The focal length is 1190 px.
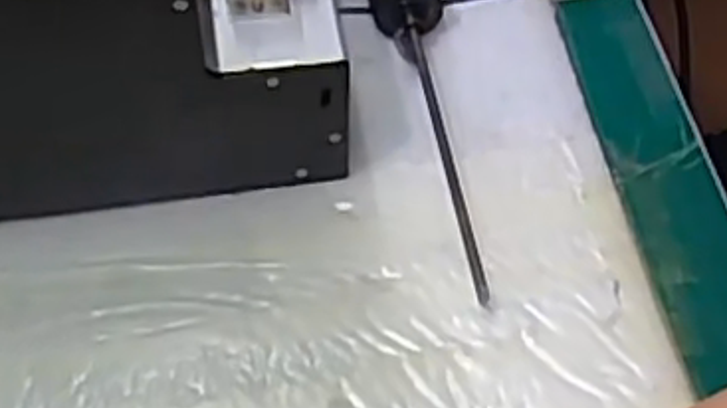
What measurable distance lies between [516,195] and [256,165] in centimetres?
11.2

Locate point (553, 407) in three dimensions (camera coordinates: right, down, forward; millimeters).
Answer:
(72, 76, 456)

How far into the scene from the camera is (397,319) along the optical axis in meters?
0.48

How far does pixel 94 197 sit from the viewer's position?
505 mm

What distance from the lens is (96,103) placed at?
0.46 meters

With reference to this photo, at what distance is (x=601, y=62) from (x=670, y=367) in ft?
0.56

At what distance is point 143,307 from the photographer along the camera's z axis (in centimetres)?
48.2

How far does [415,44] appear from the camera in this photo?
0.55m

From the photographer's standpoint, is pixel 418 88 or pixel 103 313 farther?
pixel 418 88

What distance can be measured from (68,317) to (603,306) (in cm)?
21.2

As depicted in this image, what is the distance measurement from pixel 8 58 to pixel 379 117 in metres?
0.17

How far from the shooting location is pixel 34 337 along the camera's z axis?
474mm

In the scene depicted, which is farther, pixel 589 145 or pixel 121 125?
pixel 589 145

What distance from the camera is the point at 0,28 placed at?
0.42m

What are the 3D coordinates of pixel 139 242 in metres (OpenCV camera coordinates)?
(-0.093, 0.016, 0.503)

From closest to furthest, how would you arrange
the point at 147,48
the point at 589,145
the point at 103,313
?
the point at 147,48, the point at 103,313, the point at 589,145

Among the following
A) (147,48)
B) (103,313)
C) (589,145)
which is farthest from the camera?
(589,145)

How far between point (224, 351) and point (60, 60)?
0.419 ft

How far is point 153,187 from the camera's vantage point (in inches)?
19.90

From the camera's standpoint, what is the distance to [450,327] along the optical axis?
18.78 inches

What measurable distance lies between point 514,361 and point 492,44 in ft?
0.57

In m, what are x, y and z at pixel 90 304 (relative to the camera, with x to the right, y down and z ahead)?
(-0.108, 0.039, 0.484)
